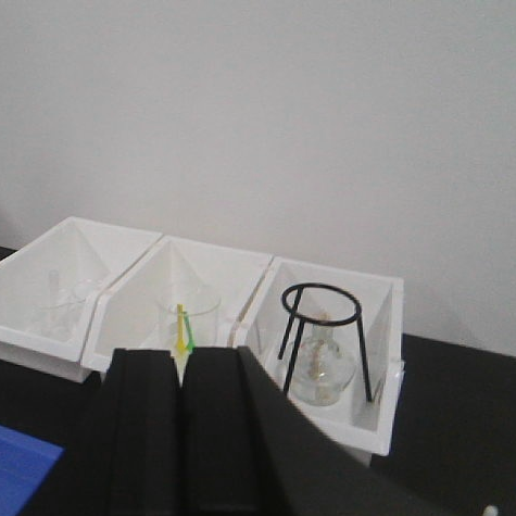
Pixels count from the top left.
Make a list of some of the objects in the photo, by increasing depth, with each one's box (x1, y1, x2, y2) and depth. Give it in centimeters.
- white plastic bin: [234, 257, 403, 461], 53.7 cm
- glass flask: [280, 325, 355, 406], 57.7 cm
- white plastic object: [81, 236, 272, 372], 63.6 cm
- clear beaker: [34, 270, 100, 341], 72.7 cm

